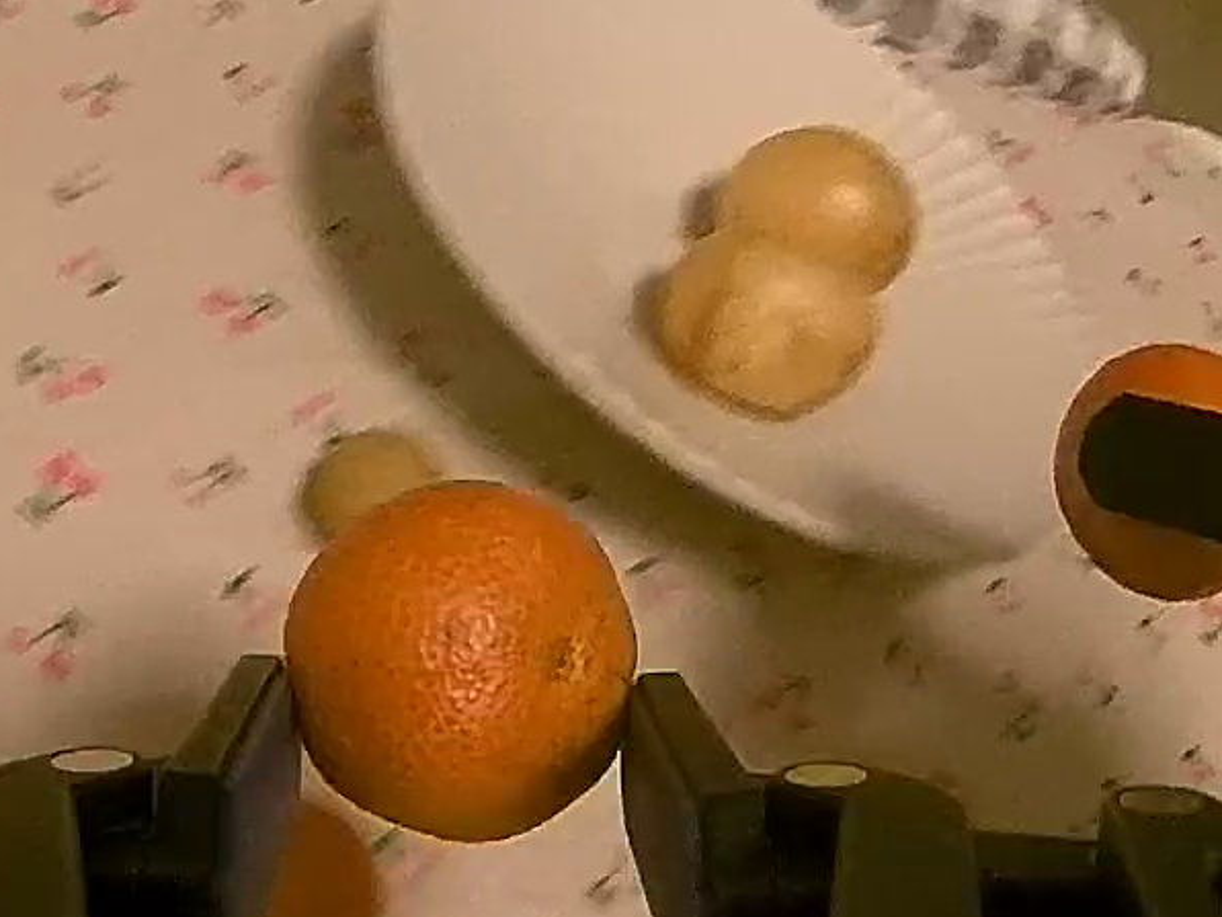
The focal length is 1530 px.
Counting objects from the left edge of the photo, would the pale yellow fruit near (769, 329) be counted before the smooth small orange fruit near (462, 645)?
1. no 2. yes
1
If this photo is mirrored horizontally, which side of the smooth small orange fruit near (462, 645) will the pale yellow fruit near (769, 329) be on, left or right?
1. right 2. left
2
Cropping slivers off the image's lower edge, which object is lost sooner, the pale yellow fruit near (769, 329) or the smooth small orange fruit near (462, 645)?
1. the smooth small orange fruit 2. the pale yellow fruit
1
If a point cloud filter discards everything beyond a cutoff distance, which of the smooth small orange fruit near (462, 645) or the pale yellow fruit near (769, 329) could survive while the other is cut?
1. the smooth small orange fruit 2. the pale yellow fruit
1
